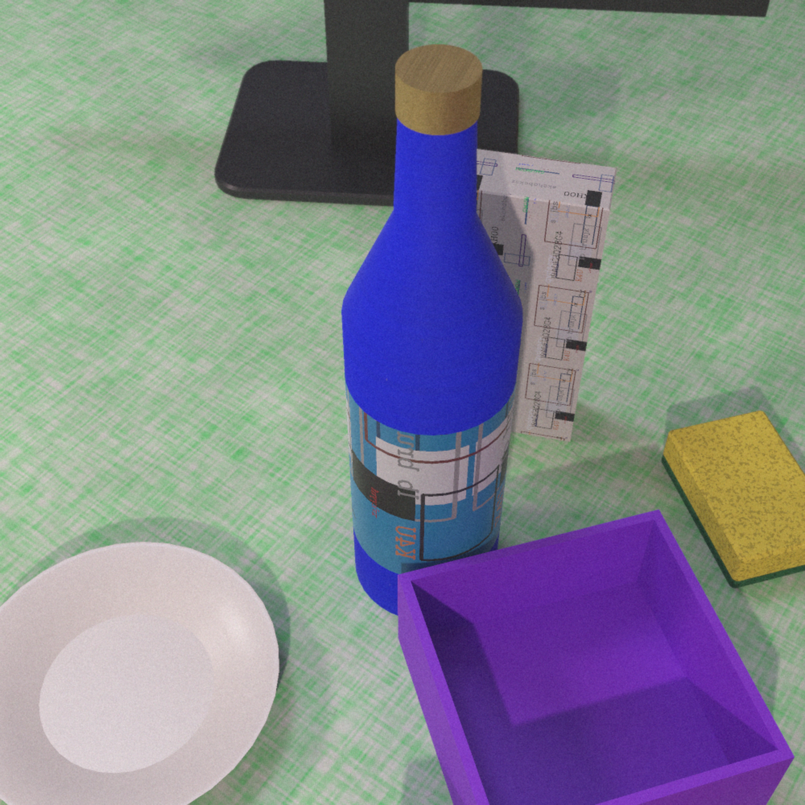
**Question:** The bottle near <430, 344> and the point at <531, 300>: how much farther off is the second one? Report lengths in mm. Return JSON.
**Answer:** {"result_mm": 149}

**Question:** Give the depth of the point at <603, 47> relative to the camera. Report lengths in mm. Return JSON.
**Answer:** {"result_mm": 955}

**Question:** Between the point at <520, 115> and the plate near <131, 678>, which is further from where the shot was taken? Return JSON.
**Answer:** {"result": "point at <520, 115>"}

